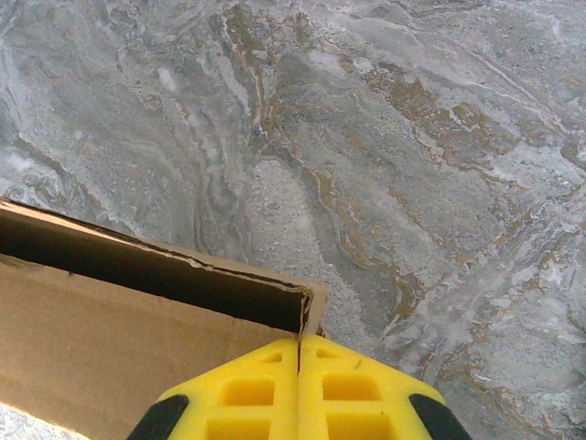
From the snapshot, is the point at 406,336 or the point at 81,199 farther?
the point at 81,199

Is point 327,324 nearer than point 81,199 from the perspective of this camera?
Yes

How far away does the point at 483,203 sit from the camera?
0.245 m

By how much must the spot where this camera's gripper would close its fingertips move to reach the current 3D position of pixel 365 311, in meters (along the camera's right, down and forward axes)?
(0.050, 0.030, 0.163)

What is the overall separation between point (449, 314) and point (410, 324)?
0.086ft

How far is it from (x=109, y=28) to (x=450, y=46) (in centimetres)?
34.4

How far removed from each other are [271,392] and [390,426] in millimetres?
24

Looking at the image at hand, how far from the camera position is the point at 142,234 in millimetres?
323

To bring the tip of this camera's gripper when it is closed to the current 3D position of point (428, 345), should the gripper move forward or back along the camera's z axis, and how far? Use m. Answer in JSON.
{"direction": "forward", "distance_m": 0.147}

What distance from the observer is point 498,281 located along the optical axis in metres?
0.234

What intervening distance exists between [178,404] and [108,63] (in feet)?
1.334

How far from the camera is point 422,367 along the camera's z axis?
239 millimetres

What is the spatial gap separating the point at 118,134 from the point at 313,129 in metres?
0.199

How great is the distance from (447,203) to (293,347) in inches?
8.05

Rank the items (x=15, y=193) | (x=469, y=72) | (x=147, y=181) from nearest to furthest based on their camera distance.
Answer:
(x=469, y=72)
(x=147, y=181)
(x=15, y=193)

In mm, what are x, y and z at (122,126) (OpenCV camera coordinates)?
(-170, -92, 352)

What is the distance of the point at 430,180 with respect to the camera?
25.8 cm

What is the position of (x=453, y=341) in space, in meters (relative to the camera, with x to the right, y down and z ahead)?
(0.106, 0.080, 0.236)

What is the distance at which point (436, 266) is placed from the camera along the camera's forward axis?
0.811 feet

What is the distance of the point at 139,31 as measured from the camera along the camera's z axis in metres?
0.366

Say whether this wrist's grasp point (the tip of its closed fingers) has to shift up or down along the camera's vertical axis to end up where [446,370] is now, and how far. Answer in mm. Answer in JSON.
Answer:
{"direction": "down", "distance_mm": 64}

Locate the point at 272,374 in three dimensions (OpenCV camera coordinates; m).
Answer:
(-0.004, 0.031, 0.072)

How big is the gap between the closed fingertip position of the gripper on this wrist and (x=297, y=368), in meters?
0.019

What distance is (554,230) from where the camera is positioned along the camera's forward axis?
0.755 ft

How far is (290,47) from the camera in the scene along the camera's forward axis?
310 millimetres

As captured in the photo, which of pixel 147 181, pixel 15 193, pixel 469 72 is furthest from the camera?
pixel 15 193
